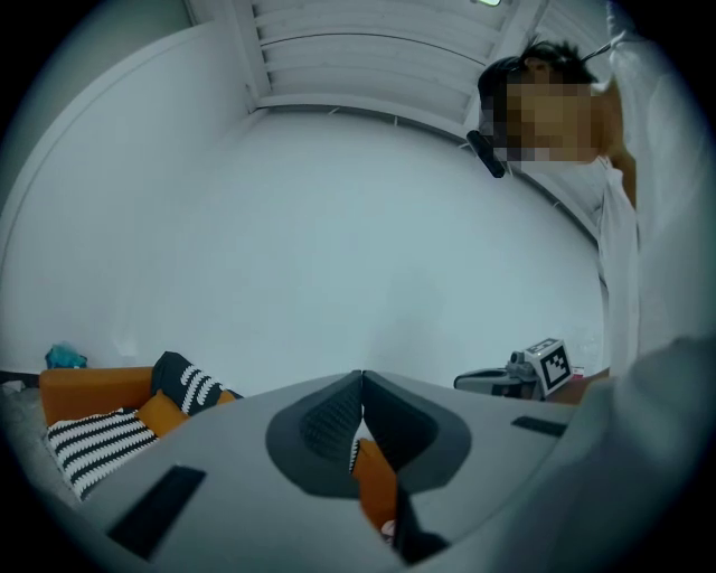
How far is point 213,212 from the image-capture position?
2.682 ft

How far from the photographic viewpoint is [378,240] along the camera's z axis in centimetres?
80.1

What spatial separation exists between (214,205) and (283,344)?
1.004 metres

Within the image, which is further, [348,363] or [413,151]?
[413,151]

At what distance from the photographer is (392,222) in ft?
2.716

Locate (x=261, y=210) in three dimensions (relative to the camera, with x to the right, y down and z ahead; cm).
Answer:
(-55.4, -42.9, 83.6)

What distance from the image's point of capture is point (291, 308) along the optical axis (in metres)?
0.696

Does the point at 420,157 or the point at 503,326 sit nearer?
the point at 503,326

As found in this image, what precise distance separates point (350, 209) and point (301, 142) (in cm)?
79.8

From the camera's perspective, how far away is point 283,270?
29.25 inches

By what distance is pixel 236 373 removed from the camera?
592 millimetres

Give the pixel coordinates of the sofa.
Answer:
(102, 414)

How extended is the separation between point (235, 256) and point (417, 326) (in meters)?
0.944

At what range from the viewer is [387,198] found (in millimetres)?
868

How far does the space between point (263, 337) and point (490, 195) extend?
62.08 inches

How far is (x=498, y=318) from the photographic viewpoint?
686 mm

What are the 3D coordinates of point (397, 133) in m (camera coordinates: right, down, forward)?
(0.306, -1.204, 1.046)

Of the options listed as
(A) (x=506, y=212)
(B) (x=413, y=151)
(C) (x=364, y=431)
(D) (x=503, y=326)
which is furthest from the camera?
(B) (x=413, y=151)
